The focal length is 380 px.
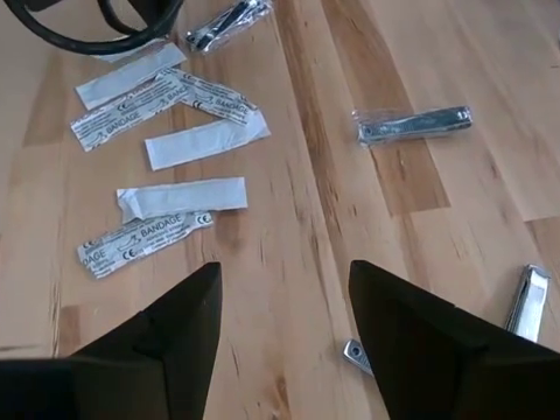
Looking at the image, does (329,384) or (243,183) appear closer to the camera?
(329,384)

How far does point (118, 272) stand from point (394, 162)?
8.08 inches

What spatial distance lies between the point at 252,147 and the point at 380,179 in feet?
0.31

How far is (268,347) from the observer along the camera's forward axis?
224 mm

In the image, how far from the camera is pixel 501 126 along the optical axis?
296mm

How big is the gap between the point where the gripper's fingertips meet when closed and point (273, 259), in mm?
138

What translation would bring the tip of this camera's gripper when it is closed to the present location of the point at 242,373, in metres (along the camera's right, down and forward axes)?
(-0.025, 0.076, 0.108)

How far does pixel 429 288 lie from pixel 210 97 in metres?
0.21

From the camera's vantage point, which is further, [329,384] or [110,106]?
[110,106]

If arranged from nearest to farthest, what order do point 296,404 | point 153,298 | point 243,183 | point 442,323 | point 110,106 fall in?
point 442,323
point 296,404
point 153,298
point 243,183
point 110,106

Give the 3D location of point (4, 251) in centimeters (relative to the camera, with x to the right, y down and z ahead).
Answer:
(-18.5, 2.8, 24.1)

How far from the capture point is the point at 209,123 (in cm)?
28.8

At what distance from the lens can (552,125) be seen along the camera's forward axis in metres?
0.30

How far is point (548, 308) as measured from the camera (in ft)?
0.79

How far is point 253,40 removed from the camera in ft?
1.07

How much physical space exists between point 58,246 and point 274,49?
0.751 ft

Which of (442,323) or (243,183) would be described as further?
(243,183)

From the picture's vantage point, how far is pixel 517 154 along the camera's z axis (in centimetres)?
28.6

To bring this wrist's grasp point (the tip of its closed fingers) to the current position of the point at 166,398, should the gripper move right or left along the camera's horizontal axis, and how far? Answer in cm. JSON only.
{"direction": "left", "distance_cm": 2.1}

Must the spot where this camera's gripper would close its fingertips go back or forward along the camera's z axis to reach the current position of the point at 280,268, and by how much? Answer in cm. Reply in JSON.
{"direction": "forward", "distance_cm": 13.4}

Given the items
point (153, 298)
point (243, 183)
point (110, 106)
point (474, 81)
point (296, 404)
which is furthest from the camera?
point (474, 81)

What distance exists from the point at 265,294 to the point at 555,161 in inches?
9.07

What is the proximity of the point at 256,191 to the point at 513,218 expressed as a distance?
0.575 feet

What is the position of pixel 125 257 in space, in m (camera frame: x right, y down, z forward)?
(-0.101, 0.031, 0.240)

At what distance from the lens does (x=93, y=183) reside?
0.864 feet

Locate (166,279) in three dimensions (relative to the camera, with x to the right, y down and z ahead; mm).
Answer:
(-73, 44, 238)

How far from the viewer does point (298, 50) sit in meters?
0.32
